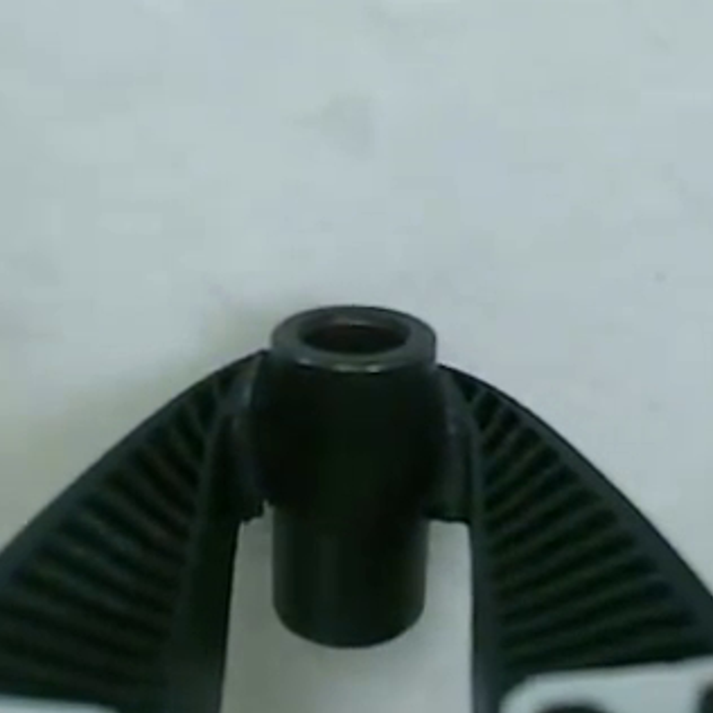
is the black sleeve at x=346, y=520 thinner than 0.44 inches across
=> no
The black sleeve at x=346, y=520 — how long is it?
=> about 1.6 inches
